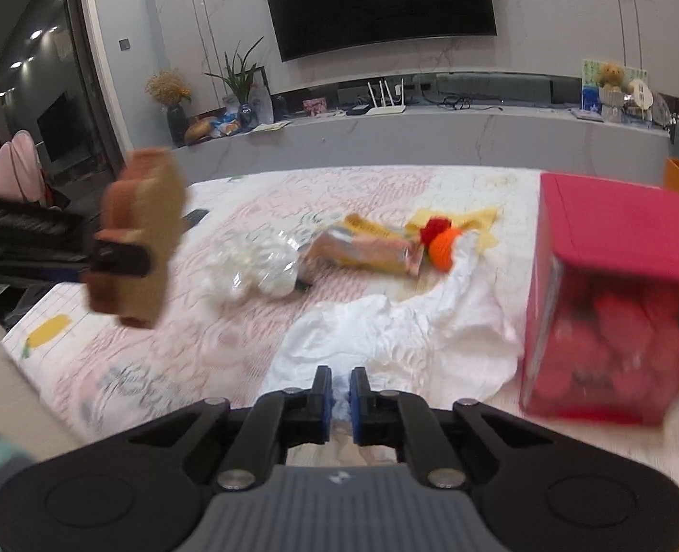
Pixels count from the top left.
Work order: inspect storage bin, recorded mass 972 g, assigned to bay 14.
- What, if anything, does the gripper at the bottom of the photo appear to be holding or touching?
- The gripper's jaws are nearly closed in front of a crumpled white material, but it is not clear whether they are touching it.
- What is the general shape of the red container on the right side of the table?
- The red container is box-shaped, with flat sides and a flat top.
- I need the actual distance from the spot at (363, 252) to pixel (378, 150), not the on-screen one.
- Approx. 1543 mm.
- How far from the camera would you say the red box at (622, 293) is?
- Approx. 130 mm.
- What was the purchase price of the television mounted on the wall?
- The photo cannot show its price.
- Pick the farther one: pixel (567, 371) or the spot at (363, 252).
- The spot at (363, 252).
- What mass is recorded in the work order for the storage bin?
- The recorded mass is 972 g.
